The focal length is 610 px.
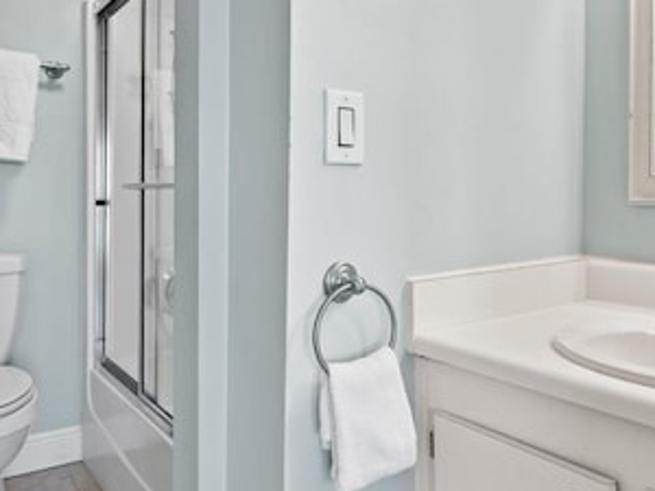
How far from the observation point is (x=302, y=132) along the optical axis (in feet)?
3.35

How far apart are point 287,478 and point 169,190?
1.15 metres

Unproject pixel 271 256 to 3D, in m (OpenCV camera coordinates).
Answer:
(-0.09, 0.02, 1.08)

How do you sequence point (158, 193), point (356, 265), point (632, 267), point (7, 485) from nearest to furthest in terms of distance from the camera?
point (356, 265)
point (632, 267)
point (158, 193)
point (7, 485)

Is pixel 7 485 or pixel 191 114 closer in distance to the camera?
pixel 191 114

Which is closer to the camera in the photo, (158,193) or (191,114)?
(191,114)

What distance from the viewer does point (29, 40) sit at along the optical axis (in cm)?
250

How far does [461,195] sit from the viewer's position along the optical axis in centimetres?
123

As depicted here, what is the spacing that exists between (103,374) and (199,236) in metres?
1.55

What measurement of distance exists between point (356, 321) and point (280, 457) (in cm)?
26

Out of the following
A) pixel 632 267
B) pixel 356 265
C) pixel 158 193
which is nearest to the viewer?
pixel 356 265

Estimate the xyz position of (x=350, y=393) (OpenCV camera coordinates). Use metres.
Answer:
(0.04, 0.25, 1.06)

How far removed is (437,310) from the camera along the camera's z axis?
1.19m

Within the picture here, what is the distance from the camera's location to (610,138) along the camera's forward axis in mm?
1427

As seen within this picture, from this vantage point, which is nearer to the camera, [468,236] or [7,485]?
[468,236]

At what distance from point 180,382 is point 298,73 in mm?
644

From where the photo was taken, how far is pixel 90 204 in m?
2.61

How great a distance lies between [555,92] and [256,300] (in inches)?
34.1

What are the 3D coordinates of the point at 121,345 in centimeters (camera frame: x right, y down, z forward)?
(-77, 37, 247)

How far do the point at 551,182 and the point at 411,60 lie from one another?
1.69 feet

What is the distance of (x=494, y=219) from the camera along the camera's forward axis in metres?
1.30

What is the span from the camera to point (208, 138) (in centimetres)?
115

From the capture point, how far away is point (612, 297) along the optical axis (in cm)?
142
